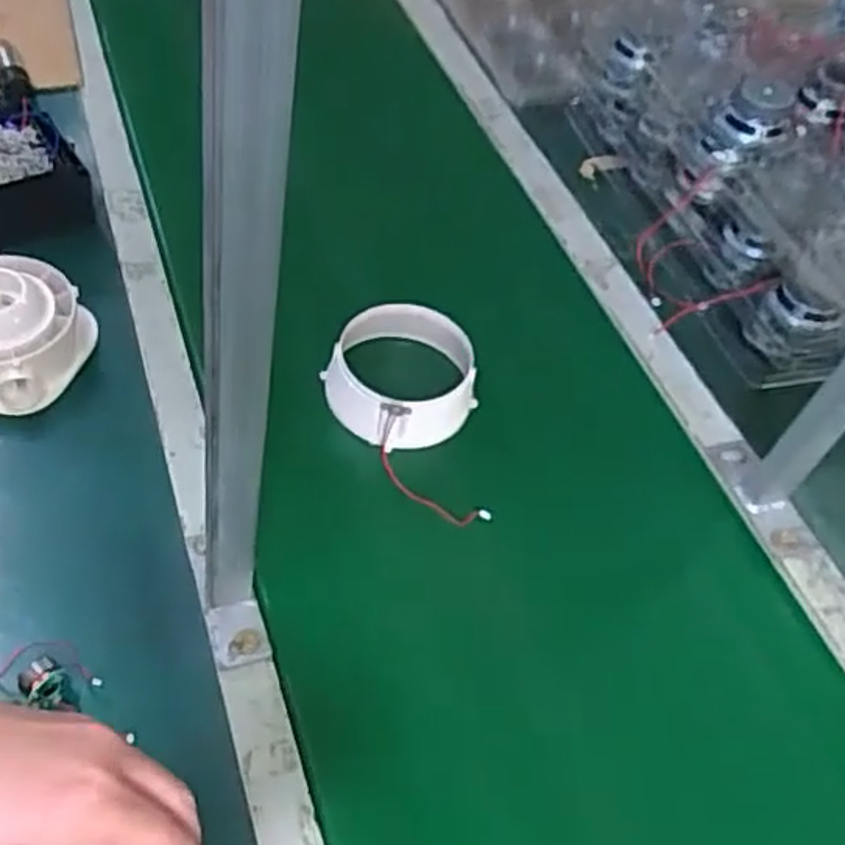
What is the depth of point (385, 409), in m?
0.748
